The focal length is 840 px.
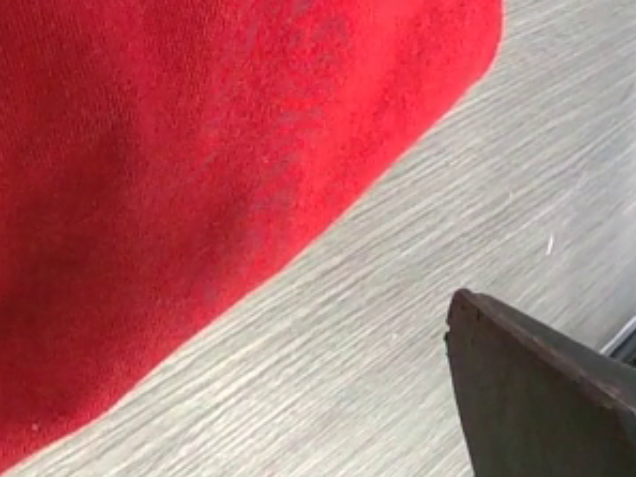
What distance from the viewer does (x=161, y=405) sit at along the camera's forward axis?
0.209 meters

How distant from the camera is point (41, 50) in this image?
0.397ft

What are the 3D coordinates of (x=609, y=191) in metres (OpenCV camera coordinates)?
(0.132, -0.022, 0.400)

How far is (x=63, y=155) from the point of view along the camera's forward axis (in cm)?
13.2

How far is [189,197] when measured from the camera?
0.502 feet

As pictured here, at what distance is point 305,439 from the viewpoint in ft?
0.870

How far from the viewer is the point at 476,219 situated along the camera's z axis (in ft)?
1.011

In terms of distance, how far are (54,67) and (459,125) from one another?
0.177m

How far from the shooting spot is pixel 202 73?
0.144 meters

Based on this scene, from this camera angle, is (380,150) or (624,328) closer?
(380,150)

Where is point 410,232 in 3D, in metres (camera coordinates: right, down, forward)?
(0.029, -0.002, 0.275)

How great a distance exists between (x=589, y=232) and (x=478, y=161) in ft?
0.407

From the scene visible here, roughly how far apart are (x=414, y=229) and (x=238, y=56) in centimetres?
13.9

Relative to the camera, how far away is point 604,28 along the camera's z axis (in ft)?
1.123

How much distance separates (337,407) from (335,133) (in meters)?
0.121

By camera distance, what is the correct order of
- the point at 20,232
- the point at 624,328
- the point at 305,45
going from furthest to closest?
the point at 624,328, the point at 305,45, the point at 20,232

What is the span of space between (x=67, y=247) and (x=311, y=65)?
60mm

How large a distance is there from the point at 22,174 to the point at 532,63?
8.66 inches

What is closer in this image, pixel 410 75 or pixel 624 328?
pixel 410 75

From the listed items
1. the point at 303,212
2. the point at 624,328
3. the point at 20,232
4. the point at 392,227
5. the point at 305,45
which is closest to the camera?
the point at 20,232

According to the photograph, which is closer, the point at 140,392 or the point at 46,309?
the point at 46,309

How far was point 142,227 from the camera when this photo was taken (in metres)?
0.148

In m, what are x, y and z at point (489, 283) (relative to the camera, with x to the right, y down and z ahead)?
(0.065, 0.017, 0.332)
